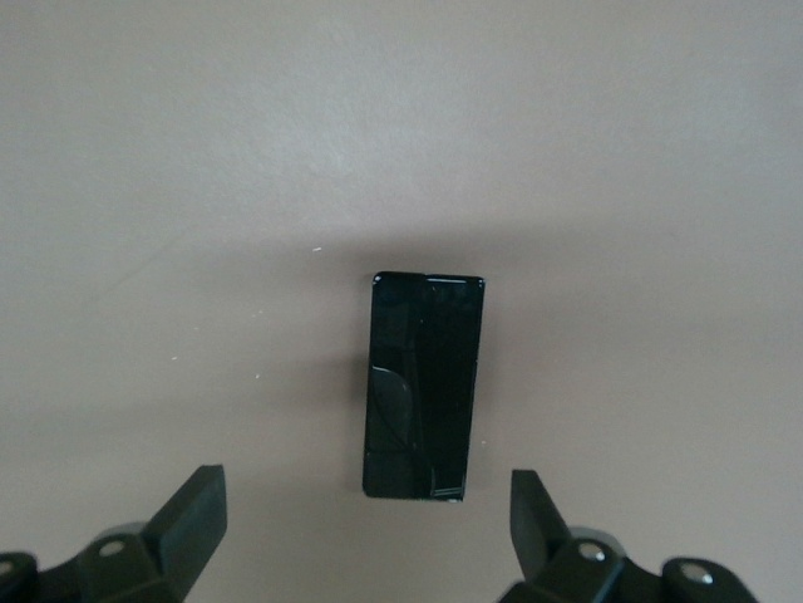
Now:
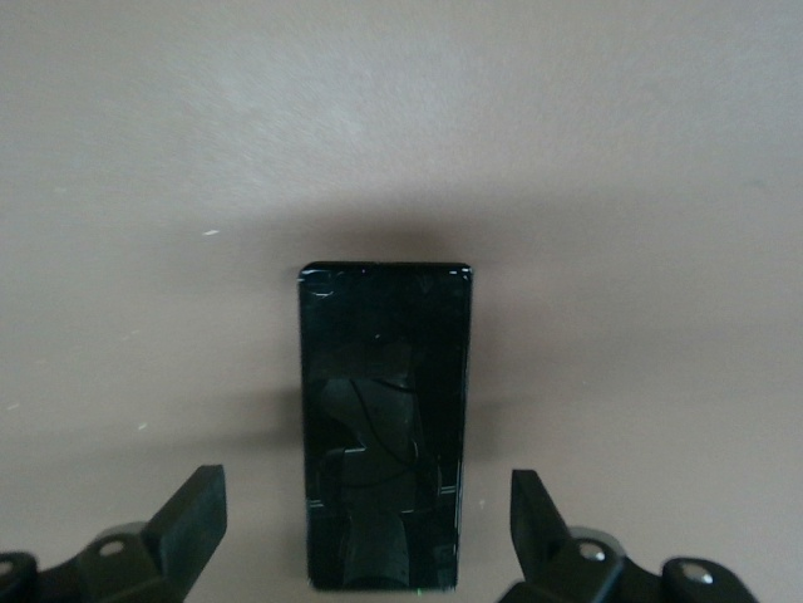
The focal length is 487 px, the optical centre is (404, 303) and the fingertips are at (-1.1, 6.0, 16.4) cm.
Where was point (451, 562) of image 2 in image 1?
[460, 482]
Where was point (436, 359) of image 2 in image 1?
[459, 340]
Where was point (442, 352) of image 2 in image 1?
[463, 335]
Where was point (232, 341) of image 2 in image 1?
[323, 322]
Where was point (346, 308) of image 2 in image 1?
[402, 304]
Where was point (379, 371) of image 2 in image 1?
[421, 346]
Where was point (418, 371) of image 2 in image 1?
[447, 347]
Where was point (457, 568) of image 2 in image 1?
[464, 488]
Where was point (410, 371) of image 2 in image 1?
[442, 347]
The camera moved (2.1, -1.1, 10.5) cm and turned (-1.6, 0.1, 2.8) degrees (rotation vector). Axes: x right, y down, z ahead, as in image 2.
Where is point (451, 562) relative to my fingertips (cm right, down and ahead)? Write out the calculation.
Same point in image 1: (460, 482)
Lens distortion: small
With the camera's turn undone = (460, 482) rotated by (1.6, -0.1, -2.8) degrees = (467, 464)
Shift in y = 464 - 562 = -98 px
Pixels from centre = 464 - 303 = 161 px
Depth = (focal length * move down - pixels from centre * move ahead) / shift = (487 * (-1.1) - 161 * 10.5) / (-98) = (-535.7 - 1690.5) / (-98) = -2226.2 / (-98) = 22.7 cm
Right of the camera = (x - centre x) * depth / focal length = (451 - 404) * 22.7 / 487 = 2.2 cm
Down from the camera = (y - centre y) * depth / focal length = (562 - 303) * 22.7 / 487 = 12.1 cm
Offset = (right, down, depth) - fingertips = (2.2, 12.1, 22.7) - (-1.1, 6.0, 16.4) = (3.3, 6.1, 6.3) cm
Would the fingertips close on that exact spot? no
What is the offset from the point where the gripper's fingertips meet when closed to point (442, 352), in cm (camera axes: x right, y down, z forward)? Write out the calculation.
Same point in image 1: (463, 335)
Lens distortion: small
With the camera's turn undone = (463, 335) rotated by (1.6, -0.1, -2.8) degrees = (463, 318)
Shift in y = 318 - 352 = -34 px
Pixels from centre = 318 - 303 = 15 px
Depth = (focal length * move down - pixels from centre * move ahead) / shift = (487 * (-1.1) - 15 * 10.5) / (-34) = (-535.7 - 157.5) / (-34) = -693.2 / (-34) = 20.4 cm
Right of the camera = (x - centre x) * depth / focal length = (442 - 404) * 20.4 / 487 = 1.6 cm
Down from the camera = (y - centre y) * depth / focal length = (352 - 303) * 20.4 / 487 = 2.1 cm
Offset = (right, down, depth) - fingertips = (1.6, 2.1, 20.4) - (-1.1, 6.0, 16.4) = (2.7, -3.9, 4.0) cm
Would the fingertips close on that exact spot? no
